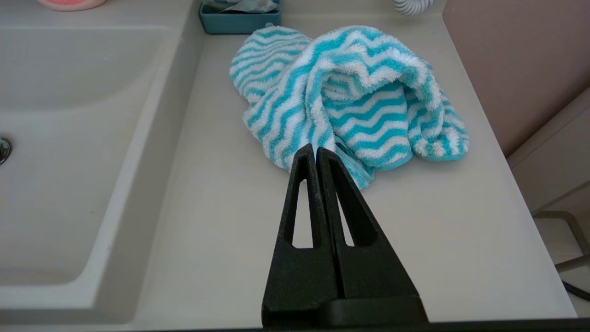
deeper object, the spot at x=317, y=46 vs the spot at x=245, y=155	the spot at x=245, y=155
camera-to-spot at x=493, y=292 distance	25.3 cm
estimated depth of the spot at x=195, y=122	34.9 cm
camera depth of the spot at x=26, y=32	37.1 cm
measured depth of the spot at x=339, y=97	28.0 cm
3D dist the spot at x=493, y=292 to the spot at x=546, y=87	48.8 cm
